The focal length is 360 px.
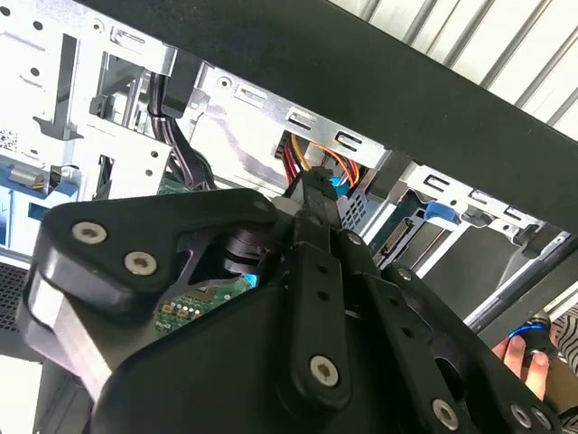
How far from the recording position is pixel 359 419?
0.065 metres

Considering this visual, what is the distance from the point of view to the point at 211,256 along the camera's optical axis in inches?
4.19

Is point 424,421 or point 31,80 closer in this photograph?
point 424,421

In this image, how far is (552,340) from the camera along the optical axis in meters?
0.453

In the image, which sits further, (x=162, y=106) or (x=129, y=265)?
(x=162, y=106)

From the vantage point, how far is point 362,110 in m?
0.139

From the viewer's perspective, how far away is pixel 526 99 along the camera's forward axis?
1.030 ft

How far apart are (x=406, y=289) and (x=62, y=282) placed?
0.304 ft

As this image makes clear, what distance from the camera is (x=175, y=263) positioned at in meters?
0.077

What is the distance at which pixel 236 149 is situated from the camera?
1.103ft

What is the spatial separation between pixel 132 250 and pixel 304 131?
0.309 ft

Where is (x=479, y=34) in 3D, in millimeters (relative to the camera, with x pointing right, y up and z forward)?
(155, 146, 286)

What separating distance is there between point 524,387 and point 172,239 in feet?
0.308

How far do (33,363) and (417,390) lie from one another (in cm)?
28.5

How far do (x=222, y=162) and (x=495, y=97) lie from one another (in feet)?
0.827

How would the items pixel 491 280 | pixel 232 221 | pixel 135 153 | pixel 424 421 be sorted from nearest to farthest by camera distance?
pixel 424 421, pixel 232 221, pixel 135 153, pixel 491 280

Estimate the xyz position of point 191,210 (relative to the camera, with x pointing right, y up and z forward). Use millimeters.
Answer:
(-25, 1, 94)

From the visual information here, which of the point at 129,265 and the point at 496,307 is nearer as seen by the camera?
the point at 129,265

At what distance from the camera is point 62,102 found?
14.9 centimetres

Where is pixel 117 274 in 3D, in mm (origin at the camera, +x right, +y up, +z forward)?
(-31, -11, 66)

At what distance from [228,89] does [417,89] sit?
0.072 m

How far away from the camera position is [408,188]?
0.620ft

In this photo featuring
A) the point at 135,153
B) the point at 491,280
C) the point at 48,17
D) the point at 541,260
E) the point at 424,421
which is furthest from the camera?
the point at 491,280
